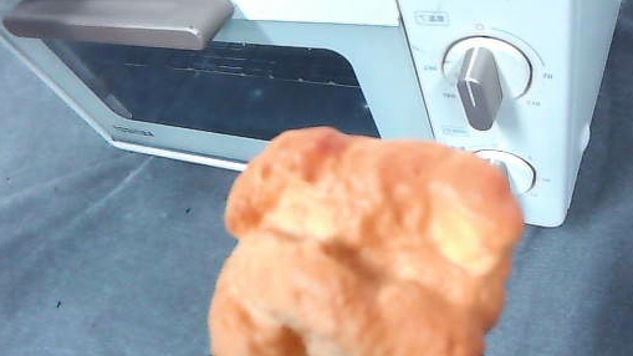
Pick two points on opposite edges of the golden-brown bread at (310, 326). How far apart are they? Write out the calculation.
Actual span ≈ 4.3 cm
Edge pixels: (211, 310), (483, 354)
Span in pixels = √((483 − 211)² + (354 − 310)²) = 276 px
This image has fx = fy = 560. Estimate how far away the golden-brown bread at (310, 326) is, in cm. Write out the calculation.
Distance from the camera = focal length × actual span / span in pixels = 560 × 4.3 / 276 = 8.7 cm
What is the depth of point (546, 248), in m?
0.35
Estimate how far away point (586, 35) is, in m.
0.23
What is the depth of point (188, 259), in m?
0.43
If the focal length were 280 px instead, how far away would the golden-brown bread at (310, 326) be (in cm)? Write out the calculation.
Distance from the camera = focal length × actual span / span in pixels = 280 × 4.3 / 276 = 4.4 cm
